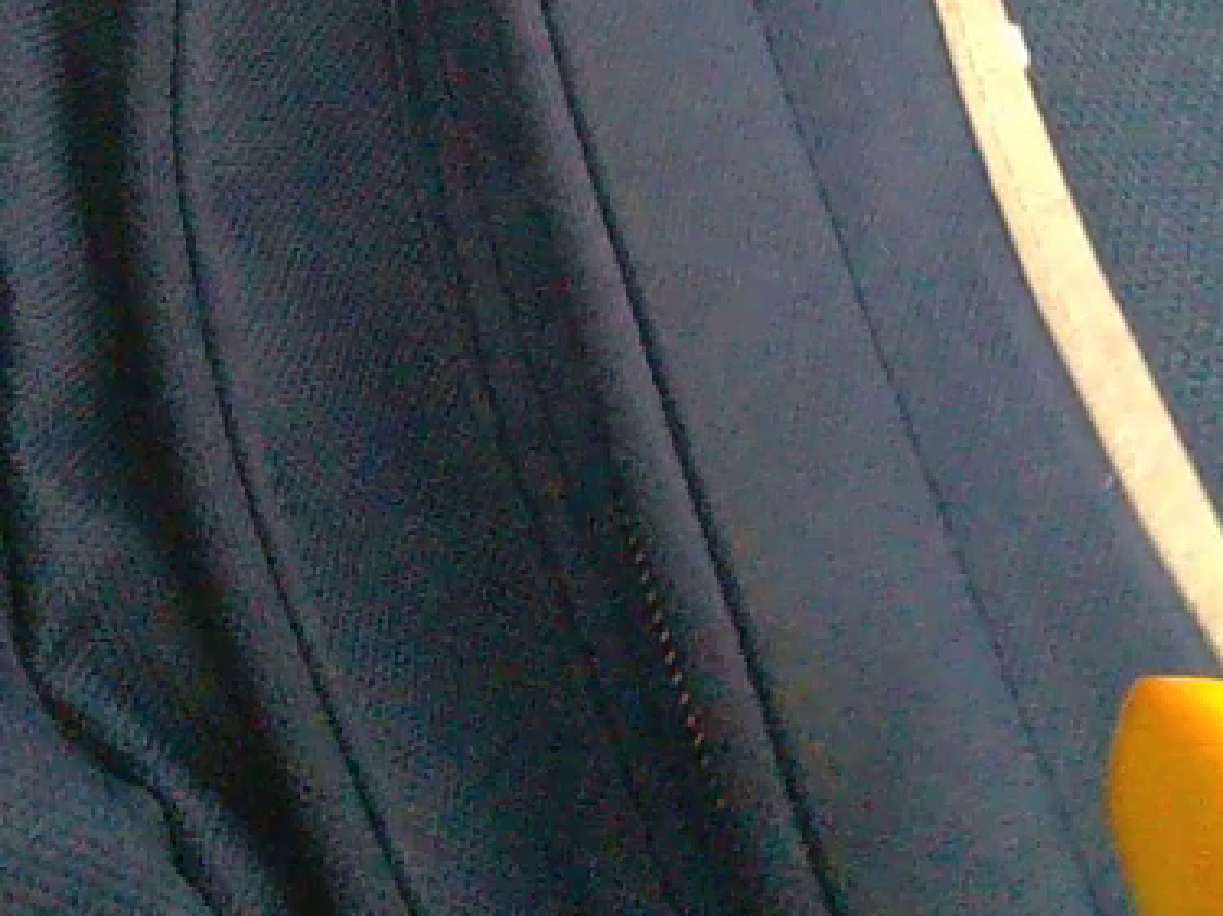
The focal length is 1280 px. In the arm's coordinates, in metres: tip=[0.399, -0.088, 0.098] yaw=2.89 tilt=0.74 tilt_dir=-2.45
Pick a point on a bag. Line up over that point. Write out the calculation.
Bag: pixel (448, 226)
Where the gripper would land: (358, 705)
Gap right in the picture ≈ 0.012 m
Gap up in the picture ≈ 0.044 m
Picture right, in the arm's axes = (cos(yaw), sin(yaw)) = (cos(2.89), sin(2.89)) = (-0.969, 0.249)
Picture up, in the arm's axes = (-sin(yaw), cos(yaw)) = (-0.249, -0.969)
Move = gap right × picture right + gap up × picture up = 0.012 × (-0.969, 0.249) + 0.044 × (-0.249, -0.969) = (-0.023, -0.040) m
Target = tip + move = (0.399, -0.088) + (-0.023, -0.040) = (0.376, -0.128) m
Distance to move = √((-0.023)² + (-0.040)²) = 0.046 m
Already lined up (within 0.02 m)? 0.046 ≥ 0.02, so no
